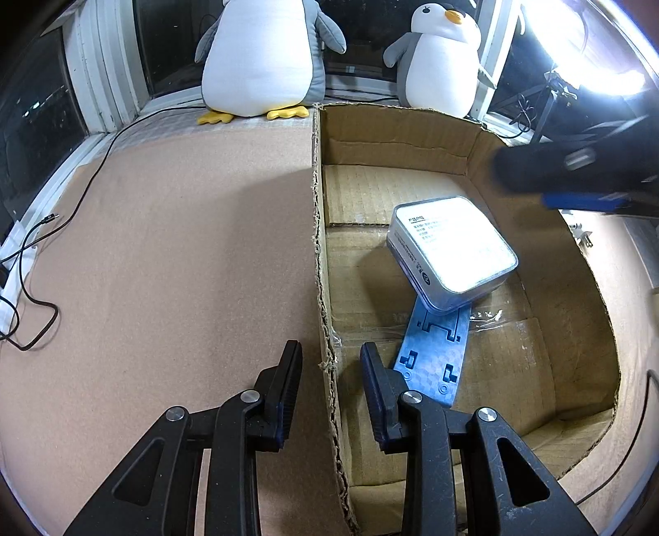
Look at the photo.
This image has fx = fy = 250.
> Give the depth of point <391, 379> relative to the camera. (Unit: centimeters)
9.2
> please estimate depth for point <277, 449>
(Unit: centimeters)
6.6
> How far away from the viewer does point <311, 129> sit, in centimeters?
26.3
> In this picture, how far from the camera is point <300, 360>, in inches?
4.4
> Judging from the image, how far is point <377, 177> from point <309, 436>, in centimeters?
20.0
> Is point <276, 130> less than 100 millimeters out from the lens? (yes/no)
No.
